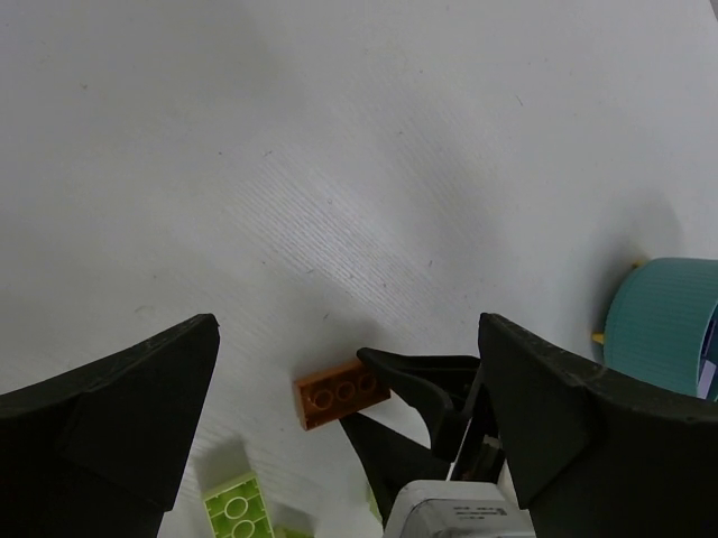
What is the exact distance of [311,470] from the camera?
0.29m

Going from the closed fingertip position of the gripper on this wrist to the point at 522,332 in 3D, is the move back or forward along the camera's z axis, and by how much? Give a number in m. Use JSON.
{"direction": "back", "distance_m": 0.029}

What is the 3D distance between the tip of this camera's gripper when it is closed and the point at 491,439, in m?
0.09

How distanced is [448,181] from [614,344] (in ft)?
0.75

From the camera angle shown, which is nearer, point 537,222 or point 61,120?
point 61,120

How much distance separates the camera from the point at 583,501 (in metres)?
0.08

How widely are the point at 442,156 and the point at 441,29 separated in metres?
0.08

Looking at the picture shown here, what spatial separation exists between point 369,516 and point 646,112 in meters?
0.44

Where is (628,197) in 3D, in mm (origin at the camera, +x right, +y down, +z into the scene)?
(258, -75, 421)

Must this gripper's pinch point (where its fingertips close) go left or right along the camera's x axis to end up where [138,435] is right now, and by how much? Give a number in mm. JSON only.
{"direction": "left", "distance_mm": 45}

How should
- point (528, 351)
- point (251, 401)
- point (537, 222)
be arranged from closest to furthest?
1. point (528, 351)
2. point (251, 401)
3. point (537, 222)

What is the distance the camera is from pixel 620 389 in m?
0.08

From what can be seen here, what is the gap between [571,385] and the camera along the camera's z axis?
0.276 ft

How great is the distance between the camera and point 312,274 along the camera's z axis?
0.899ft

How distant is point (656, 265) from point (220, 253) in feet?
1.28

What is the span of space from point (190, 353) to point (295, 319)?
145mm

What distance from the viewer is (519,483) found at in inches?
4.45

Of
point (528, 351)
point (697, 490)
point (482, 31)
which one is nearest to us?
point (697, 490)

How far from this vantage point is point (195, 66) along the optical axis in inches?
8.97

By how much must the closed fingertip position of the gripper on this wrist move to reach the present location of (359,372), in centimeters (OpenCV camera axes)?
(0.4, 4.8, 13.9)

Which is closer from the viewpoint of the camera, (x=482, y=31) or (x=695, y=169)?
(x=482, y=31)

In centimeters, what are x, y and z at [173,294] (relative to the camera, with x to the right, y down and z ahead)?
(-10.2, 1.0, 23.7)

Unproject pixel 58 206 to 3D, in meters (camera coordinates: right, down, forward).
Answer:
(-0.145, -0.033, 0.207)

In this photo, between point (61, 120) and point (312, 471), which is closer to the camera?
point (61, 120)

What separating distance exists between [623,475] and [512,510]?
8.6 centimetres

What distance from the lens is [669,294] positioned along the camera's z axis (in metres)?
0.37

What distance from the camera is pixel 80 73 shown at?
20.5 cm
